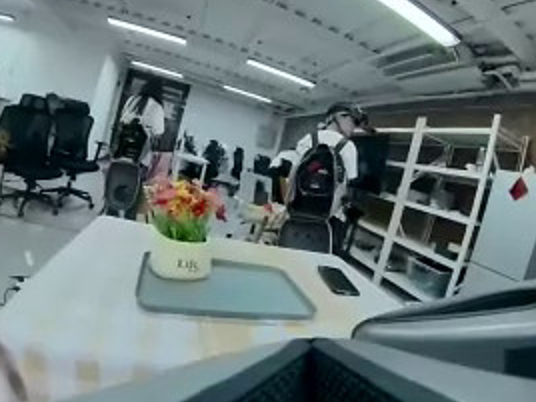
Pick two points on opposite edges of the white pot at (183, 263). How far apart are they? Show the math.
Physical size ≈ 11.4 cm
Edge pixels: (151, 253), (209, 253)
Size in the image = 209 - 151 = 58 px
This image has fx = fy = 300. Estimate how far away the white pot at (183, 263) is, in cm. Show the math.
Distance from the camera = focal length · physical size / size in the image = 300 · 11.4 / 58 = 59.0 cm
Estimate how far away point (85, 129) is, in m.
3.270
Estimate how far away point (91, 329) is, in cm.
33.9
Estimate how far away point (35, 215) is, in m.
2.418
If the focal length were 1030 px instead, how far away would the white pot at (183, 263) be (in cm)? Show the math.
Distance from the camera = focal length · physical size / size in the image = 1030 · 11.4 / 58 = 202.4 cm
